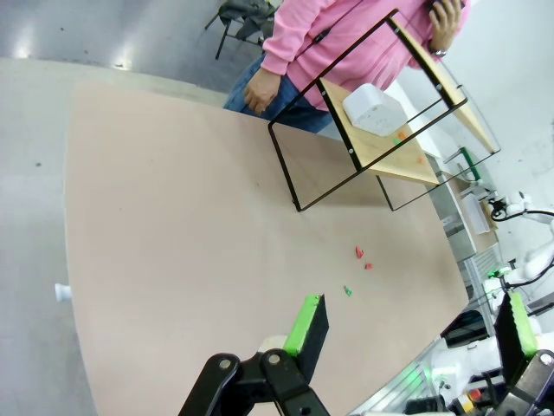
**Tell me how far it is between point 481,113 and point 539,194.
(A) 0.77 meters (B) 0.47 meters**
A

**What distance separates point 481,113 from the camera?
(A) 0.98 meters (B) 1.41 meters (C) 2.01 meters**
C

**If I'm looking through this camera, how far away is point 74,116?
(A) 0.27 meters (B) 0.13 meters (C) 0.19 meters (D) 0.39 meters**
D

